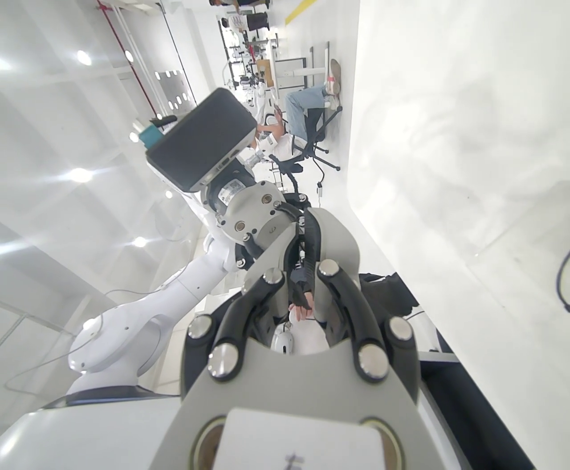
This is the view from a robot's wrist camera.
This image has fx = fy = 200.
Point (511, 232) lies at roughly 16 cm from the camera.
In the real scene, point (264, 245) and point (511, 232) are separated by 21 cm, point to point.
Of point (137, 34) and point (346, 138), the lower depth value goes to point (346, 138).
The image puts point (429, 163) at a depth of 23 cm.
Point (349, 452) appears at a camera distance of 4 cm.
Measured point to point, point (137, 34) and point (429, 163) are 785 cm apart.
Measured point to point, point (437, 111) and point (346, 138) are 211 cm apart.
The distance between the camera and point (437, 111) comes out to 21 cm.
